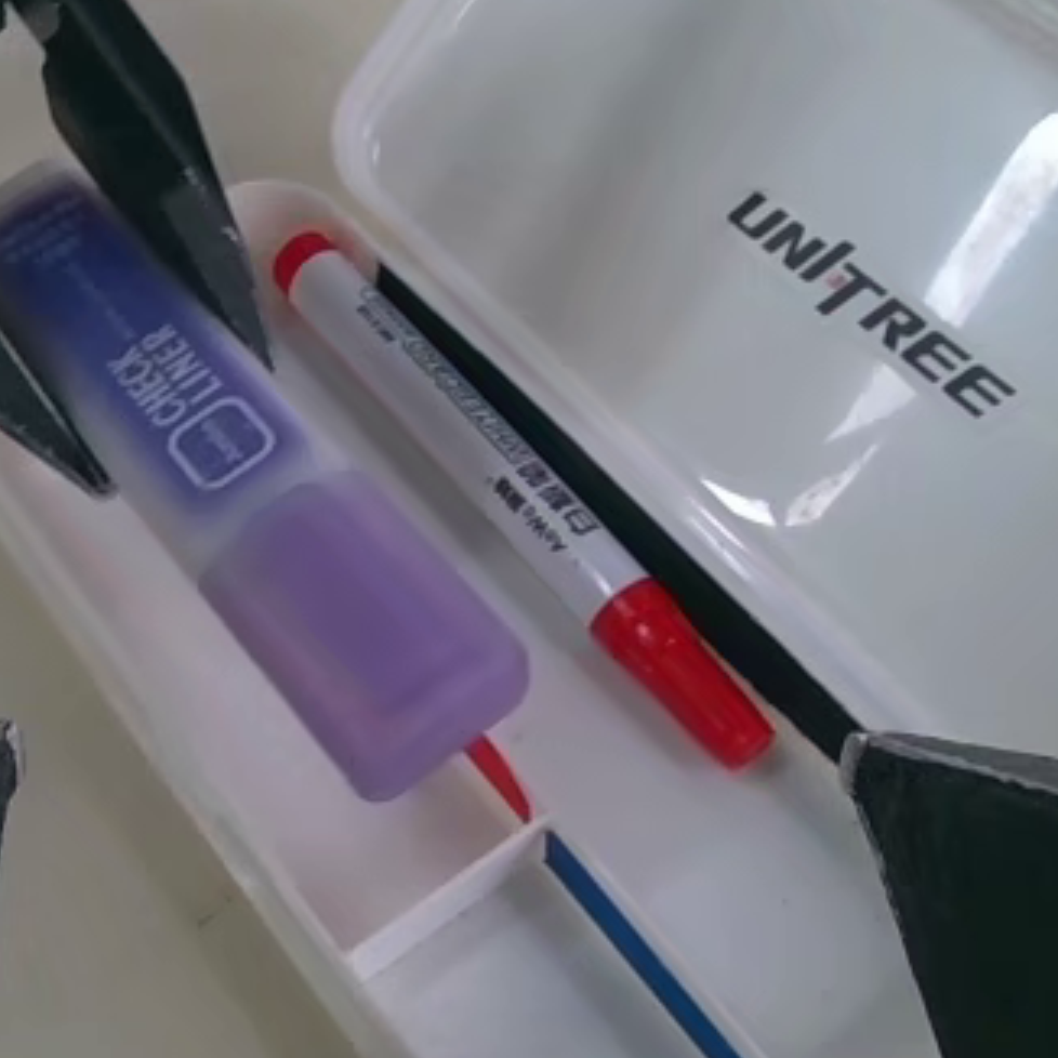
If the column index for the purple marker at (x=394, y=660) were accidentally copied from the red marker at (x=559, y=537), would it be too large or too small, with columns numbered left to right?
Options: too large | too small
-> too large
Sweeping across the picture rightward, which of the red marker at (x=559, y=537) or the purple marker at (x=394, y=660) gets touched first?
Options: the purple marker | the red marker
-> the purple marker
